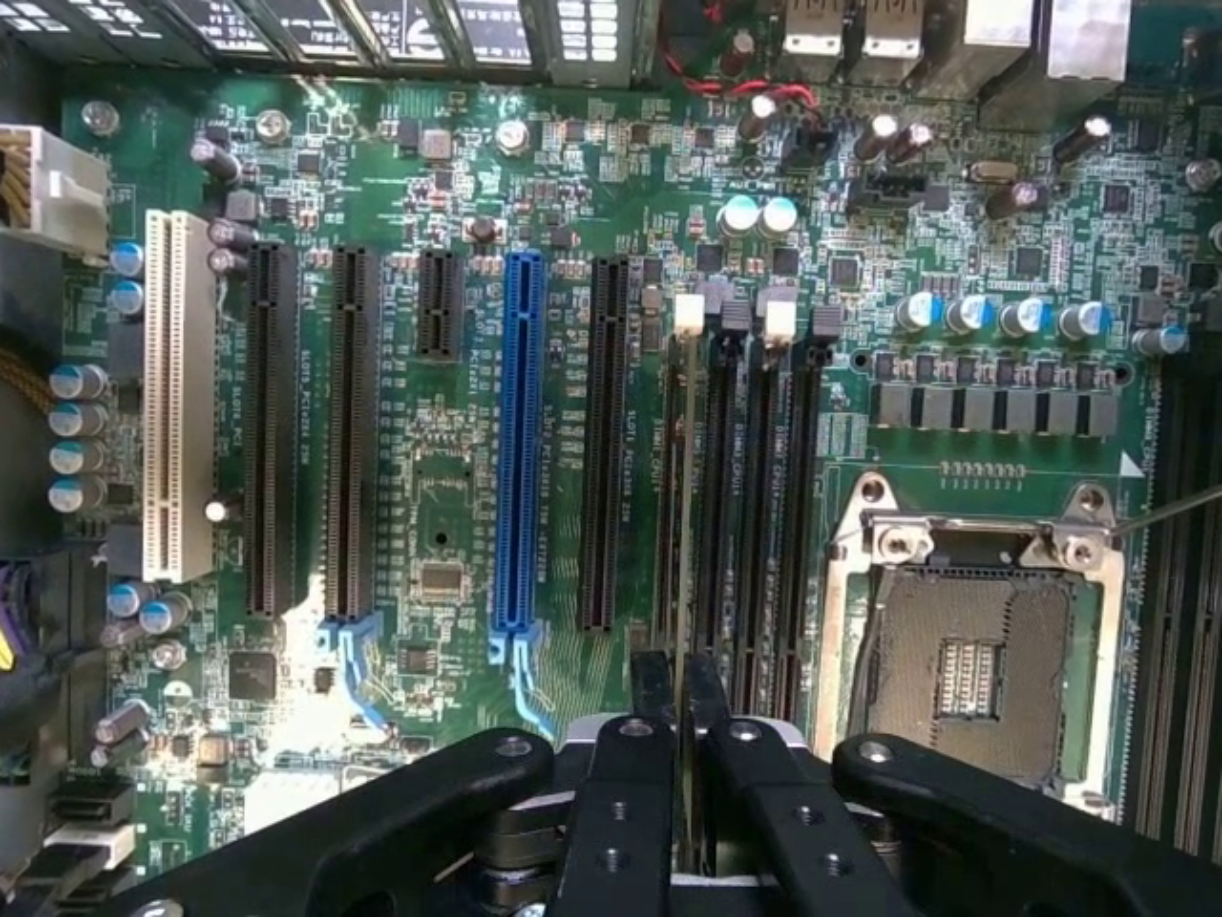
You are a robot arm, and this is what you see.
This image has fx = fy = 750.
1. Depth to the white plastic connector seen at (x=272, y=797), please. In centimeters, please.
18.8 cm
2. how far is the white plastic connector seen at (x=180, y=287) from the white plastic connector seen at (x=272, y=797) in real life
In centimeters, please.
12.6 cm
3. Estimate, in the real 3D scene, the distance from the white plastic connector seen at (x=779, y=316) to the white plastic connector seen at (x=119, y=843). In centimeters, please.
20.5 cm
